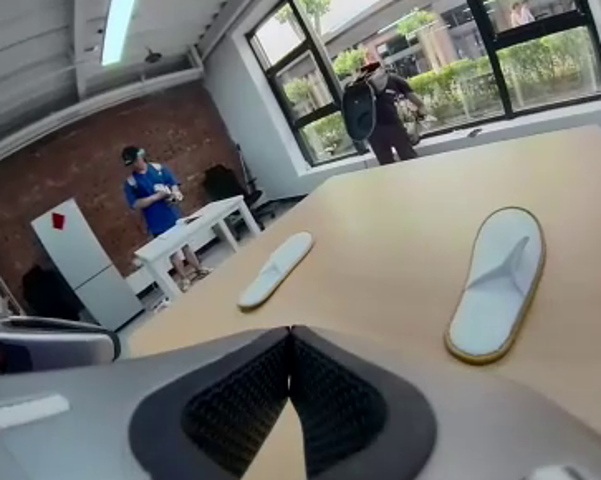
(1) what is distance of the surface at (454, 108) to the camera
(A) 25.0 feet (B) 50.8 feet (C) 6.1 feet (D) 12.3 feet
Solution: (C) 6.1 feet
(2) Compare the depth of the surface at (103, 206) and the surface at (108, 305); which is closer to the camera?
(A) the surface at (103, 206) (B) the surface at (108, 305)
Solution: (B) the surface at (108, 305)
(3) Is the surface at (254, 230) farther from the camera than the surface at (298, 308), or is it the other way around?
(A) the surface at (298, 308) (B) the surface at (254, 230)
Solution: (B) the surface at (254, 230)
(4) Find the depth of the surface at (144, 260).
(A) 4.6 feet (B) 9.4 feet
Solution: (A) 4.6 feet
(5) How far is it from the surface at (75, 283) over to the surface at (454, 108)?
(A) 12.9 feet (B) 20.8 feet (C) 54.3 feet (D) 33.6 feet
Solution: (A) 12.9 feet
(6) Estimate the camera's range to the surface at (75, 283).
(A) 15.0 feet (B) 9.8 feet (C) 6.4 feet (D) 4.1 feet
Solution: (C) 6.4 feet
